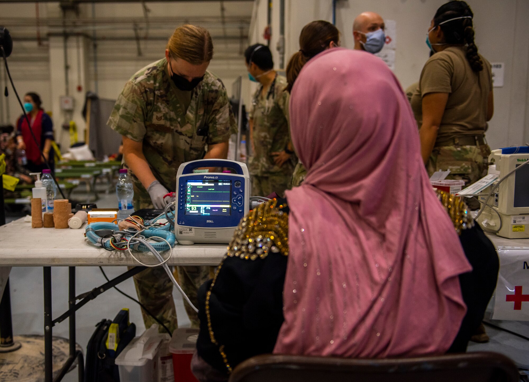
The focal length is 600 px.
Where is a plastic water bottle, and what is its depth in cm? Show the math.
Pixel: (124, 194)
Edges: (124, 169), (124, 218)
Size in pixels = 218 − 169 = 49 px
Physical size ≈ 19.6 cm
Depth = focal length × physical size / size in pixels = 600 × 19.6 / 49 = 240.0 cm
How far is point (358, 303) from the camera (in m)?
1.326
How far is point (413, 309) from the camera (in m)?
1.327
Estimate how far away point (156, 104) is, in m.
2.353
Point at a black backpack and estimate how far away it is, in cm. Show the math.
Pixel: (102, 351)
Edges: (92, 381), (125, 309)
Size in pixels = √((125 − 92)² + (381 − 309)²) = 79 px
Physical size ≈ 28.1 cm
Depth = focal length × physical size / size in pixels = 600 × 28.1 / 79 = 213.4 cm
